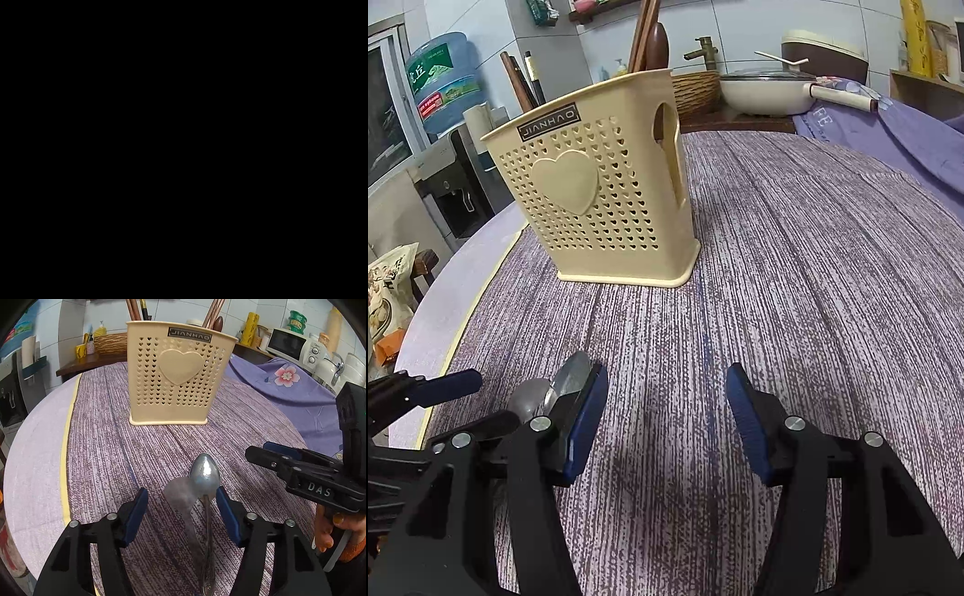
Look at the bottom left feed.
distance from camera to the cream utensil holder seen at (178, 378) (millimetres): 166
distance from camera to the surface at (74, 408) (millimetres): 217
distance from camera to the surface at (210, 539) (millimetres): 118
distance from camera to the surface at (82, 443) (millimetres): 167
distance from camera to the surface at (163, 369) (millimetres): 150
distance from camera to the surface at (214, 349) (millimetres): 138
